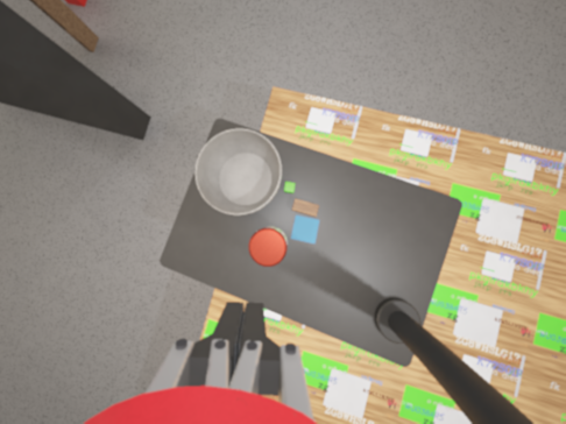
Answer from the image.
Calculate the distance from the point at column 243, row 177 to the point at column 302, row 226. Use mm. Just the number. 180
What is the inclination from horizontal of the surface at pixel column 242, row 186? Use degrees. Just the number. 0
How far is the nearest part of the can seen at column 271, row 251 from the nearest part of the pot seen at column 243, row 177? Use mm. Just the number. 37
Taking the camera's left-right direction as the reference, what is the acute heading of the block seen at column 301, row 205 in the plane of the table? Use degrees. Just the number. 16
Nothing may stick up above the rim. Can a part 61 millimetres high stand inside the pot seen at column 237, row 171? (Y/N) Y
